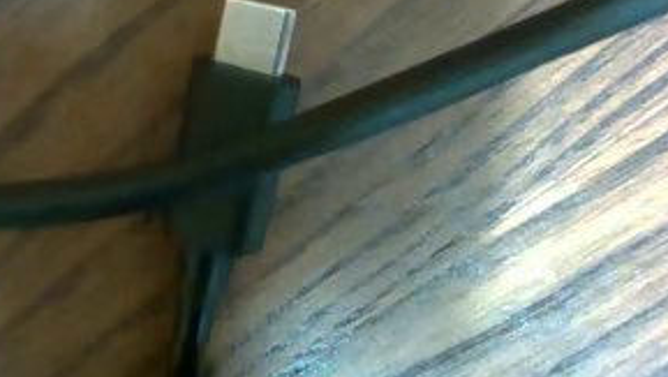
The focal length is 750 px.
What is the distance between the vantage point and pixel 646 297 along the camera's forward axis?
0.355ft

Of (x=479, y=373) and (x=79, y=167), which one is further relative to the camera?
(x=479, y=373)

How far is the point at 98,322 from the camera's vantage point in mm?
92

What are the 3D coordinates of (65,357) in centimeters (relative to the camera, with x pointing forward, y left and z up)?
(9.2, 3.4, -2.2)

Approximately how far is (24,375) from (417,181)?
2.20 inches

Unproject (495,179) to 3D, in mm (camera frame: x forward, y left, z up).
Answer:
(98, -19, 1)

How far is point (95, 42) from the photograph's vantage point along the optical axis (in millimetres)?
82

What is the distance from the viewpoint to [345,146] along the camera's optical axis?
0.087 m

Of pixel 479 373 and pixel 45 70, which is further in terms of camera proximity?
pixel 479 373

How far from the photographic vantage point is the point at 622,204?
103 mm

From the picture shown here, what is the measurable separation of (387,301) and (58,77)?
0.164 feet

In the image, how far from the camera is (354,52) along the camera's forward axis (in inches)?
3.52

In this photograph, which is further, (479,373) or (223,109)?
(479,373)

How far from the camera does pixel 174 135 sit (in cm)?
8.7

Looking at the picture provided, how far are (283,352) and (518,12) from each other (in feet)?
0.167

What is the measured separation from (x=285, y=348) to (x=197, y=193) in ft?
0.090

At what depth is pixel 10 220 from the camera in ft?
0.266

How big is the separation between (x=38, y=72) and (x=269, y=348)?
0.046m

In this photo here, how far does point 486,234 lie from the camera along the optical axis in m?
0.100

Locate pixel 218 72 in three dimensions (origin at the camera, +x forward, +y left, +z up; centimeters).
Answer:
(8.1, 1.3, 1.3)

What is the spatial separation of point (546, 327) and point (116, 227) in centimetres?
5.8
